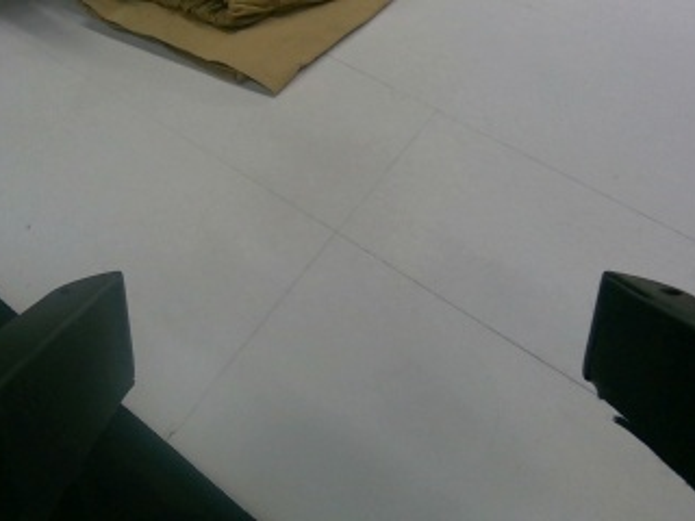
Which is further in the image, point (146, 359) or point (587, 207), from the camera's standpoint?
point (587, 207)

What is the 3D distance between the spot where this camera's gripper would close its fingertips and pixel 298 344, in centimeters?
8.3

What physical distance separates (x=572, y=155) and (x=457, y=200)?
0.07 metres

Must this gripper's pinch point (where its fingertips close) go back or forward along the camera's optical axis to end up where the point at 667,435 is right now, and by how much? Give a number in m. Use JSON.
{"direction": "back", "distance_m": 0.032}

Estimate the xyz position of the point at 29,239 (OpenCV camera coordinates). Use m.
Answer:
(-0.143, -0.009, 0.201)

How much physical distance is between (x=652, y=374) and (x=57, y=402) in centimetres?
9.5

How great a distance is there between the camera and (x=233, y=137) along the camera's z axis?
0.23 m

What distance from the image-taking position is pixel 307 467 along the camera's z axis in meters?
0.17

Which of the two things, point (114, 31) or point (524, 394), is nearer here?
point (524, 394)

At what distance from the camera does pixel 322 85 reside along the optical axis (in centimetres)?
25.4

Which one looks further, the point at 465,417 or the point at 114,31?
the point at 114,31

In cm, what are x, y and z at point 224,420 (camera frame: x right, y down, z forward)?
(-4.6, 6.0, 17.3)

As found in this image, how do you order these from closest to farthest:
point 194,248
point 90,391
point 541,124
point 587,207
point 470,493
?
point 90,391 < point 470,493 < point 194,248 < point 587,207 < point 541,124

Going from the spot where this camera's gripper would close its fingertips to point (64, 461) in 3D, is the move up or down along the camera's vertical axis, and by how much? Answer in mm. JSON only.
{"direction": "down", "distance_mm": 21}

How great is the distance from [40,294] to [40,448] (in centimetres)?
15.6

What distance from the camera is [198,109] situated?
9.46 inches

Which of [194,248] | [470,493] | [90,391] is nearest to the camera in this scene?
[90,391]

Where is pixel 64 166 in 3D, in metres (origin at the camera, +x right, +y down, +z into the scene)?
(-0.138, -0.046, 0.219)

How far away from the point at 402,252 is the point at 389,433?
0.250 feet

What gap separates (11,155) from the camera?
0.22 metres

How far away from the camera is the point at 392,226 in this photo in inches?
8.51

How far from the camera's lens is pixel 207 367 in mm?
181

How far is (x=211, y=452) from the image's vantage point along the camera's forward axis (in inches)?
6.61

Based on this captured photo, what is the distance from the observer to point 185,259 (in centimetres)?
20.2

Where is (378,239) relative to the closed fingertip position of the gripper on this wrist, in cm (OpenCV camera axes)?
(1.3, -1.8, 10.0)

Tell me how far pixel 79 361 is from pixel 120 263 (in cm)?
14.1

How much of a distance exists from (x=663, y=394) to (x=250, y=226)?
0.544 feet
